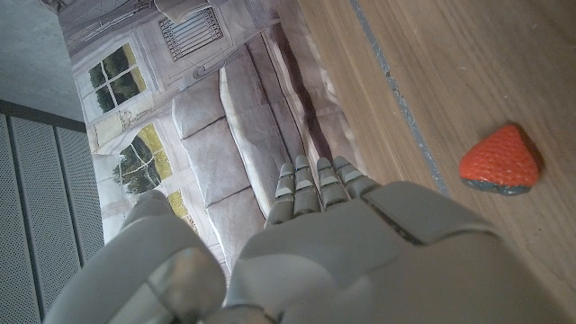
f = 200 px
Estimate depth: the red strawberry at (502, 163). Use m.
0.147 meters
